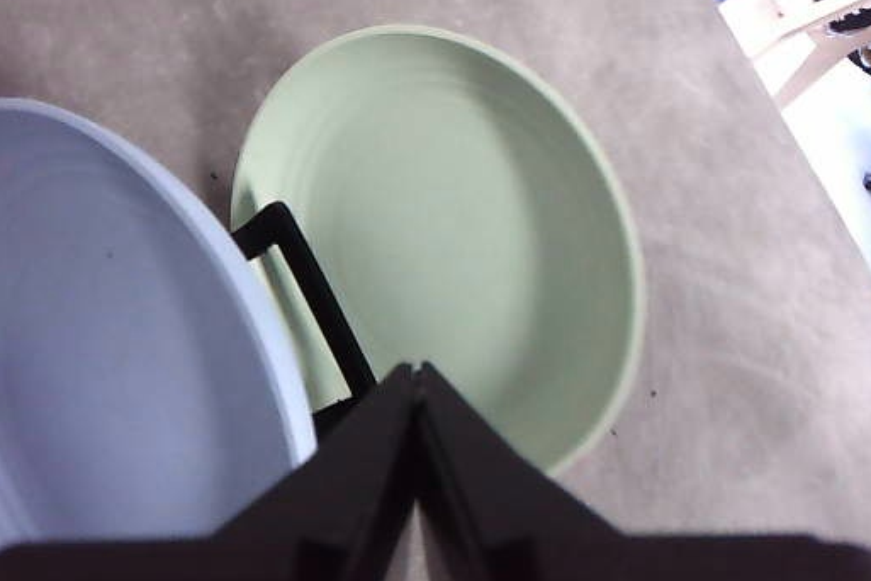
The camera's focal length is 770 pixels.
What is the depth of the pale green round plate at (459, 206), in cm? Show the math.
Physical span: about 18.5 cm
Edges: (301, 61), (622, 397)
Apparent span = sqrt((622 - 301)^2 + (397 - 61)^2) = 465 px
Distance from the camera = focal length * physical span / apparent span = 770 * 18.5 / 465 = 30.6 cm
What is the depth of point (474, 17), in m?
0.57
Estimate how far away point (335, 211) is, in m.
0.36
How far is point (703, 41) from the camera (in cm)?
74.3
